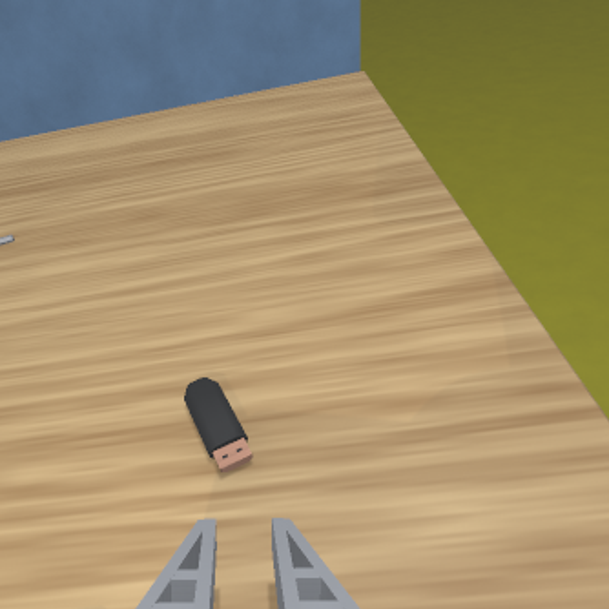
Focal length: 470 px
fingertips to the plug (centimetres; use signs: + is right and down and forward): -1.0, -0.6, +6.6
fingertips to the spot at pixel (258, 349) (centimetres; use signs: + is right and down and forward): +0.9, -2.6, +11.2
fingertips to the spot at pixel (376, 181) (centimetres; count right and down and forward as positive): +9.7, -11.7, +23.3
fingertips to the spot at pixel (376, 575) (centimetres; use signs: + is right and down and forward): +4.4, +2.6, +1.4
